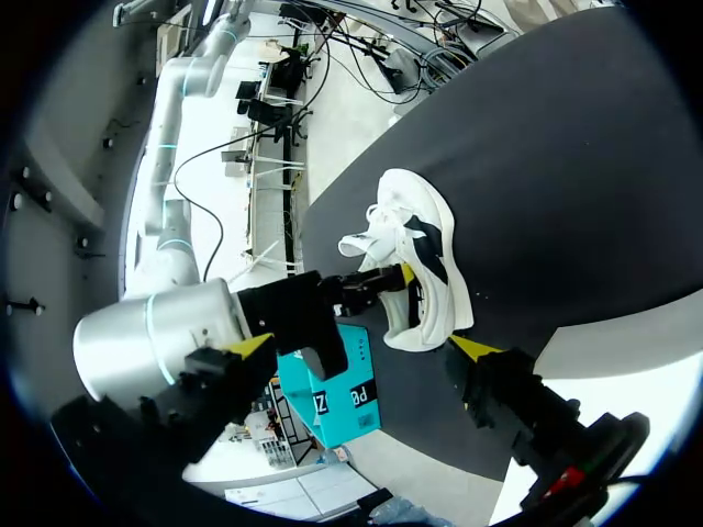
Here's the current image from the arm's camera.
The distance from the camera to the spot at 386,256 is 29.6 centimeters.
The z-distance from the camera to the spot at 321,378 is 21.6 centimeters.
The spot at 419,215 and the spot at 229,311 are 26.1 centimeters apart.
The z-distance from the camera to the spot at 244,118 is 332.6 centimeters.
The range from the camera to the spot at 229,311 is 15.5 centimeters.
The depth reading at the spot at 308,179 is 291.5 centimeters.
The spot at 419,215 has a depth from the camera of 31.0 centimeters.
